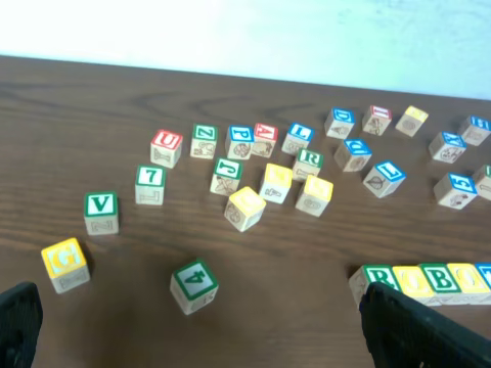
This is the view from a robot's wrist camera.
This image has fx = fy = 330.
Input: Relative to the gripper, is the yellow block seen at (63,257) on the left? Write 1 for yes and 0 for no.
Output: 1
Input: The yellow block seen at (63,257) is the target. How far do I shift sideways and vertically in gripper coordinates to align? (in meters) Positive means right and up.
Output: -0.114, -0.107
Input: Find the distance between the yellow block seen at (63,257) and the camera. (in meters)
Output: 0.282
